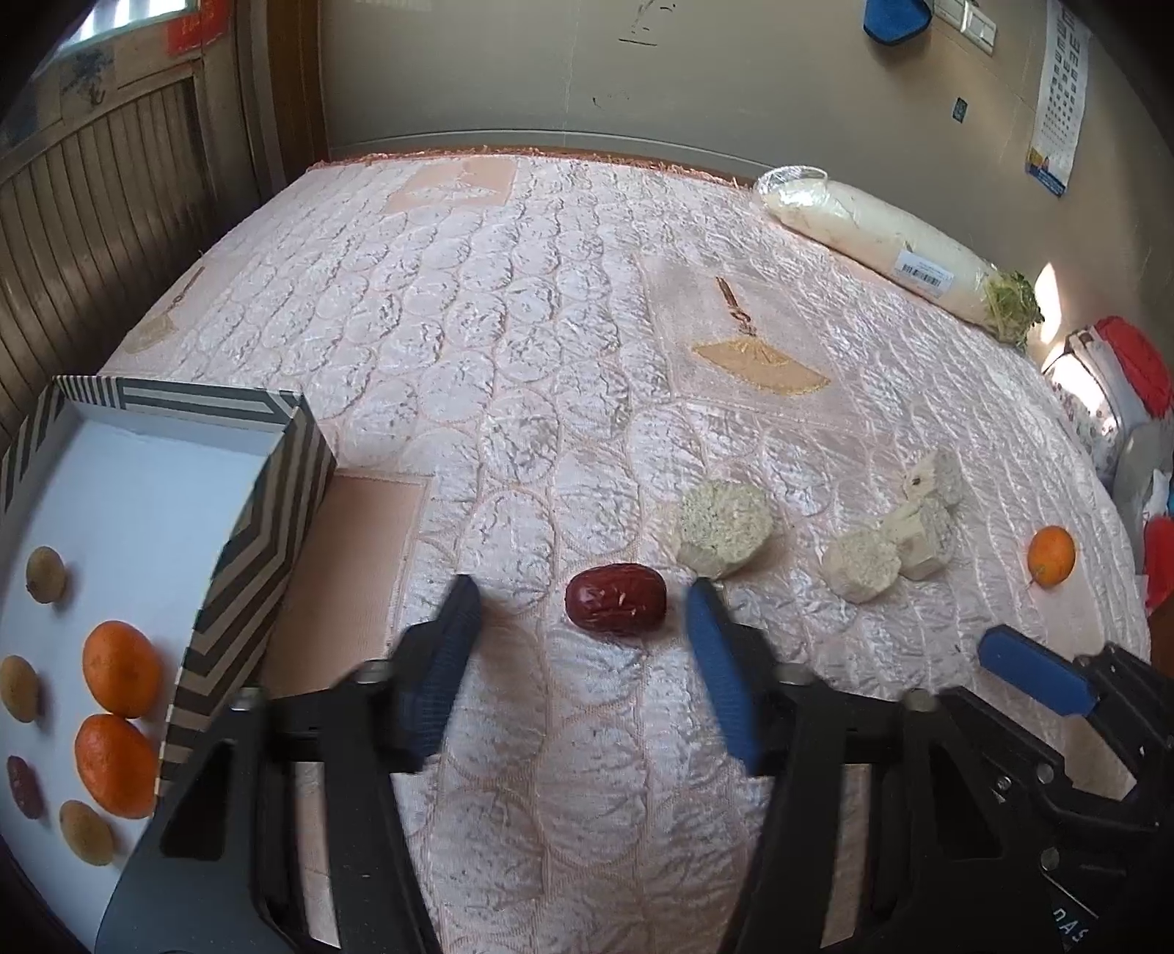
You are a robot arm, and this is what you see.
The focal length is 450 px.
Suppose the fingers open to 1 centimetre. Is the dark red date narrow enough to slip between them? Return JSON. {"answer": false}
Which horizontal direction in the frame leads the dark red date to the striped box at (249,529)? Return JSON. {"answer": "left"}
